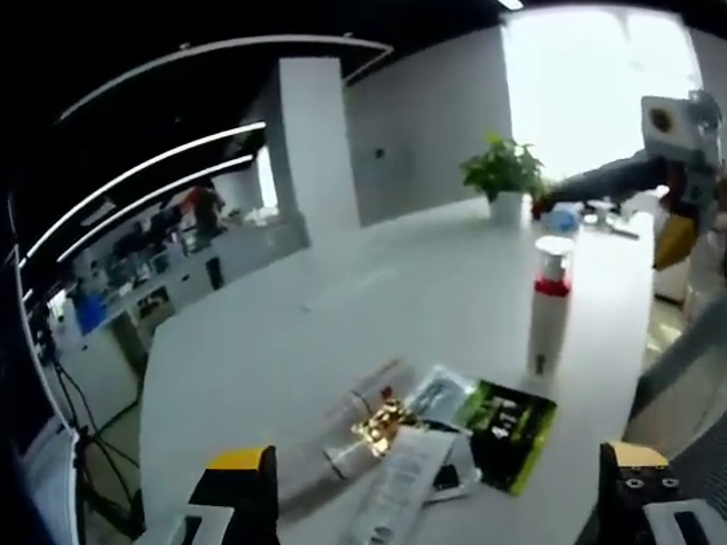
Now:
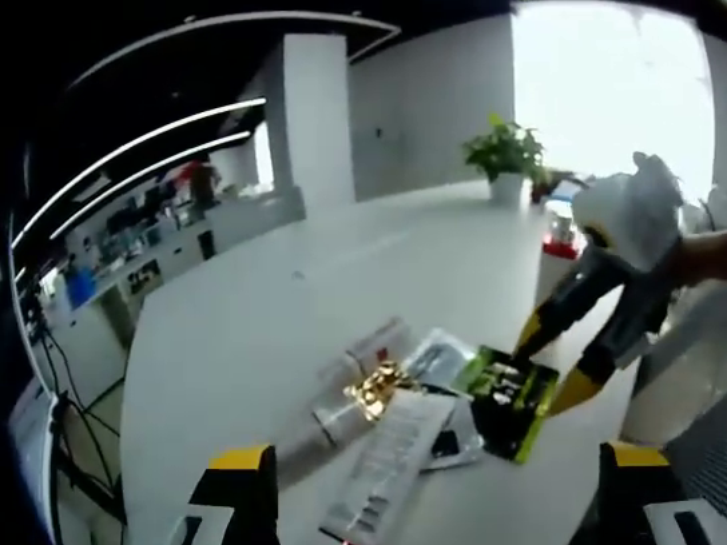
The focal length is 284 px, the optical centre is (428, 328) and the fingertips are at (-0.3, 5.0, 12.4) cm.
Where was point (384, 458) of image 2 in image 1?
[390, 492]
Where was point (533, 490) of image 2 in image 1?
[530, 518]
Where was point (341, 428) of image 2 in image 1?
[350, 464]
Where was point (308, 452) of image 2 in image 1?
[319, 487]
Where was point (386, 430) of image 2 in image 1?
[391, 466]
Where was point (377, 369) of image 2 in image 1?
[382, 407]
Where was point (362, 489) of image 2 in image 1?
[370, 520]
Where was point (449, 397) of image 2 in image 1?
[450, 433]
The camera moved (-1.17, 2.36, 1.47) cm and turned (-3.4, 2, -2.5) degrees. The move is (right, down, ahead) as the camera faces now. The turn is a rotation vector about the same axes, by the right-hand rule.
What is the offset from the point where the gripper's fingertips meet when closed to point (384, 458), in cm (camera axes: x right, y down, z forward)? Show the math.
In image 1: (390, 492)
Lens distortion: too large to triangulate
Depth by eye ~ 19.3 cm
Right of the camera ~ -3.2 cm
Down from the camera ~ 9.7 cm
Offset = (right, down, depth) - fingertips = (-3.2, 9.7, 19.3) - (-0.3, 5.0, 12.4) = (-2.9, 4.7, 6.9) cm
Between the fingers? no
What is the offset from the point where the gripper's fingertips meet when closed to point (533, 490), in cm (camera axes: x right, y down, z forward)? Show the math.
In image 1: (530, 518)
Lens distortion: large, but it has little effect on this depth
Corrected for the turn = (530, 518) rotated by (3.4, -2, 2.5) degrees = (508, 496)
Disparity in x = 508 - 533 = -25 px
Pixels from centre = 508 - 428 = 80 px
Depth = (focal length * move right - pixels from centre * move ahead) / disparity = (284 * (-1.17) - 80 * 1.47) / (-25) = (-332.28 - 117.6) / (-25) = -449.88 / (-25) = 18.0 cm
Right of the camera ~ 8.0 cm
Down from the camera ~ 12.4 cm
Offset = (right, down, depth) - fingertips = (8.0, 12.4, 18.0) - (-0.3, 5.0, 12.4) = (8.3, 7.4, 5.6) cm
Between the fingers? no
